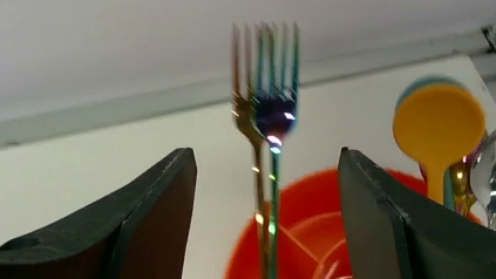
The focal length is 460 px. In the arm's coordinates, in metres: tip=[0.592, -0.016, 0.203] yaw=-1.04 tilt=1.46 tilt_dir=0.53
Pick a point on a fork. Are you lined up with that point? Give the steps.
Fork: at (274, 120)
Where the gripper would land if lowered straight down: (269, 245)
Gap right in the image ≈ 0.003 m
Gap up in the image ≈ 0.049 m
Image right, in the arm's axes = (cos(yaw), sin(yaw)) = (cos(-1.04), sin(-1.04)) = (0.506, -0.862)
Image up, in the arm's axes = (-sin(yaw), cos(yaw)) = (0.862, 0.506)
Move = gap right × image right + gap up × image up = 0.003 × (0.506, -0.862) + 0.049 × (0.862, 0.506) = (0.044, 0.022) m
New position = tip + move = (0.592, -0.016) + (0.044, 0.022) = (0.636, 0.006) m
Length of the move = √(0.044² + 0.022²) = 0.049 m
Lined up (within 0.02 m)? 0.049 ≥ 0.02, so no
